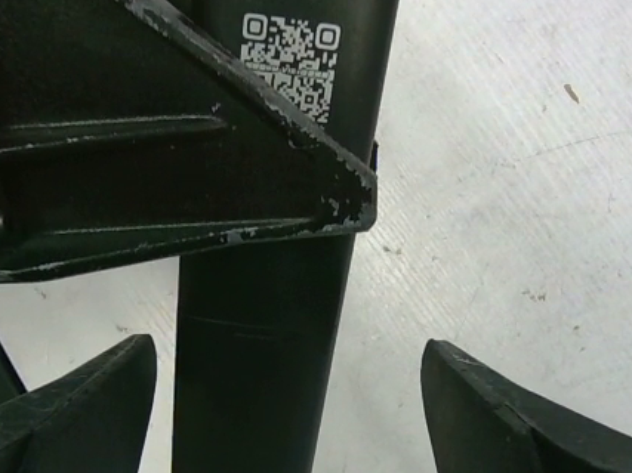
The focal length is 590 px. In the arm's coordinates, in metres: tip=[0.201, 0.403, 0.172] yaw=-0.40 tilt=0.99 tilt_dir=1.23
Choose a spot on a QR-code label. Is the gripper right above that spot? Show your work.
QR-code label: pixel (293, 59)
Spot straight below the gripper: (286, 352)
Offset right in the image ≈ 0.006 m
Offset up in the image ≈ 0.060 m
Image right, in the arm's axes = (cos(yaw), sin(yaw)) = (cos(-0.40), sin(-0.40)) = (0.921, -0.389)
Image up, in the arm's axes = (-sin(yaw), cos(yaw)) = (0.389, 0.921)
Move = offset right * image right + offset up * image up = 0.006 * (0.921, -0.389) + 0.060 * (0.389, 0.921) = (0.029, 0.053) m
New position = tip + move = (0.201, 0.403) + (0.029, 0.053) = (0.230, 0.456) m
Length of the move = sqrt(0.029^2 + 0.053^2) = 0.060 m
Lined up (within 0.02 m)? 0.060 >= 0.02, so no
